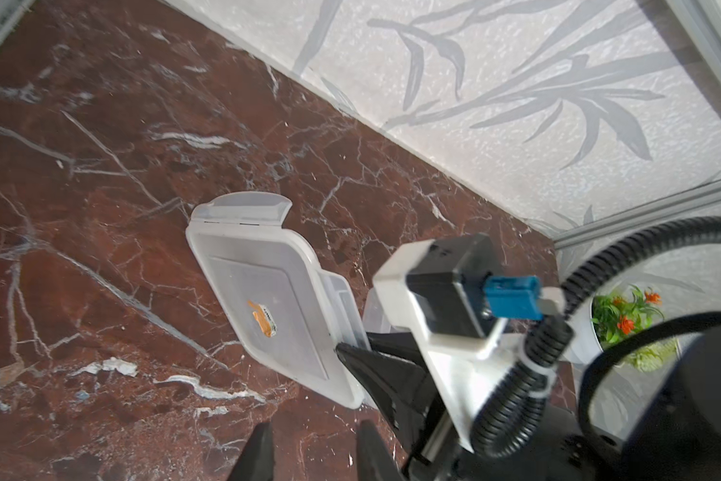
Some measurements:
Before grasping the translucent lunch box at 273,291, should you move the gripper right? Nope.
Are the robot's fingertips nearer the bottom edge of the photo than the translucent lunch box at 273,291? Yep.
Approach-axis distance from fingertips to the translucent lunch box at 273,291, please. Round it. It's 6 in.
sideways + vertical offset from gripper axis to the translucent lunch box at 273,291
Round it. It's 1 in left and 2 in down.
